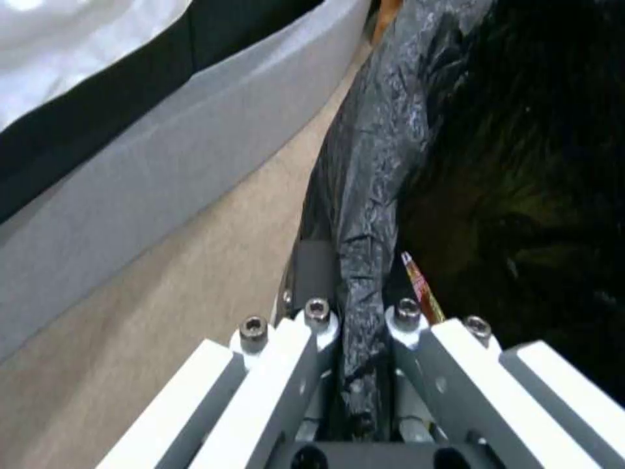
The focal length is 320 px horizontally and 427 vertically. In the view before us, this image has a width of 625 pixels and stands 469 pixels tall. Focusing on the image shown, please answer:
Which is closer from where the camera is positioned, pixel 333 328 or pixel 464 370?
pixel 464 370

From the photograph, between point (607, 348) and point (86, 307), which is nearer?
point (607, 348)

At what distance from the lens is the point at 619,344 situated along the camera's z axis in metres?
0.200

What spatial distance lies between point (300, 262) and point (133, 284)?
49.1cm

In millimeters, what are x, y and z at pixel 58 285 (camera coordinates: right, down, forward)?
(-347, 53, 430)

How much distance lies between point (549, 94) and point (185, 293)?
1.631 feet

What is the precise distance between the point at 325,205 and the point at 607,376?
219 millimetres

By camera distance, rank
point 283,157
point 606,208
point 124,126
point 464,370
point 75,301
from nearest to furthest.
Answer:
point 464,370
point 606,208
point 124,126
point 75,301
point 283,157

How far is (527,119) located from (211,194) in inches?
20.07

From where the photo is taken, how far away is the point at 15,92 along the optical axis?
0.232 m

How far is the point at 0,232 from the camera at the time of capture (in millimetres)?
335

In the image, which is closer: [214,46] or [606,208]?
[606,208]

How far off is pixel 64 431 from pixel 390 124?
49.6 centimetres

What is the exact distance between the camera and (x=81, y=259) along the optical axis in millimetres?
436

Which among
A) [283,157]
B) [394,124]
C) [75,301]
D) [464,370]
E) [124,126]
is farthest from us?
[283,157]

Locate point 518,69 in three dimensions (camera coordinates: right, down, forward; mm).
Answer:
(113, -68, 173)

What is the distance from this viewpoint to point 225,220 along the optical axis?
0.596 meters

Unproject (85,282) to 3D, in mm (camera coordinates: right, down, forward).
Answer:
(-334, 54, 463)

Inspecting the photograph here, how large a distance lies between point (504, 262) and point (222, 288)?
16.49 inches

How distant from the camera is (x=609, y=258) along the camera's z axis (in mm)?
196

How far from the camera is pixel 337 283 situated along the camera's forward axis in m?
0.099

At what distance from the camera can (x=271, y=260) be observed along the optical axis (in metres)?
0.573

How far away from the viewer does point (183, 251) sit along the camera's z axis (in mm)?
549
